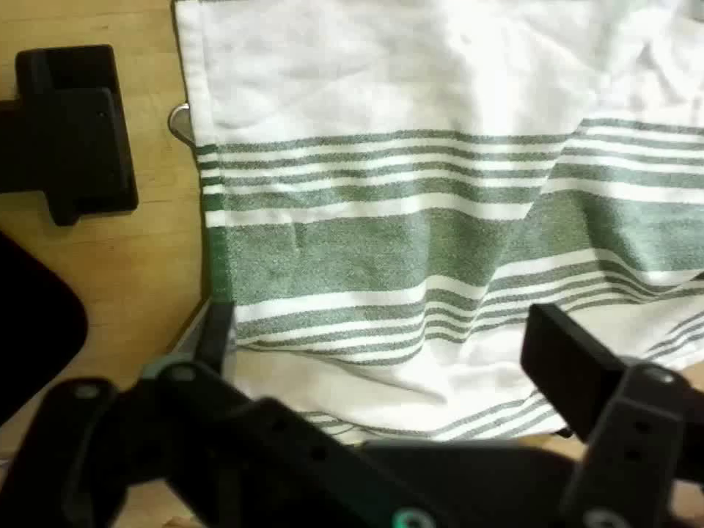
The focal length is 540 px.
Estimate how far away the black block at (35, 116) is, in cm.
28.8
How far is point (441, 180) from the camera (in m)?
0.385
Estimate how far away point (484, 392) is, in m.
0.480
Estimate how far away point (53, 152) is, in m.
0.296
